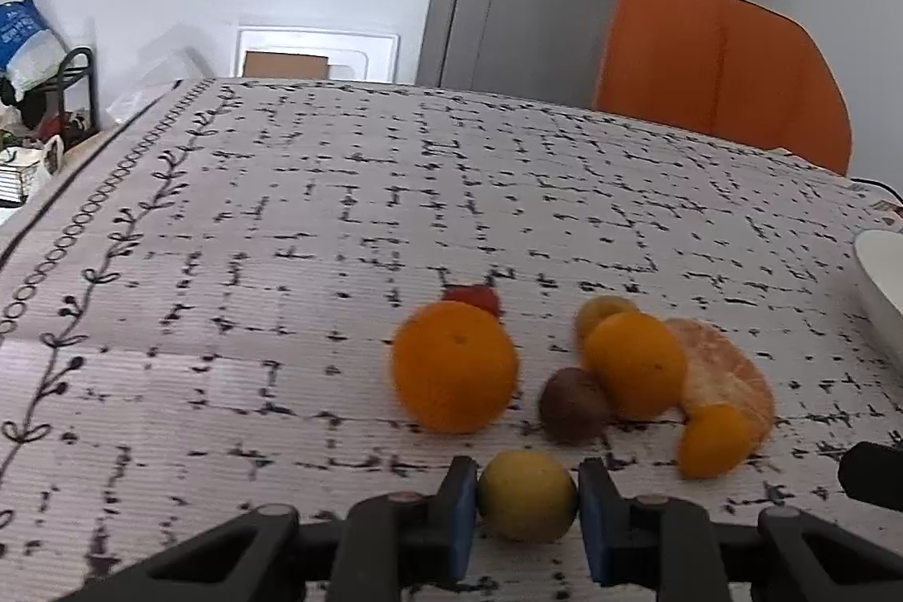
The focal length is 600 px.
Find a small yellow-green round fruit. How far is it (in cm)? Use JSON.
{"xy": [527, 506], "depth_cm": 13.6}
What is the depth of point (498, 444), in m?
0.195
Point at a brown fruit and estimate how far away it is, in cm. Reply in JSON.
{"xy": [574, 406], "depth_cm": 19.3}
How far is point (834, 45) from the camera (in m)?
1.185
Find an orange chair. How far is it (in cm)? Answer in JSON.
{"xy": [722, 61], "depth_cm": 80.4}
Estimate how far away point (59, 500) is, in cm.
12.7
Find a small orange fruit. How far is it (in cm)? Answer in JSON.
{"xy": [714, 442], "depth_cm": 19.5}
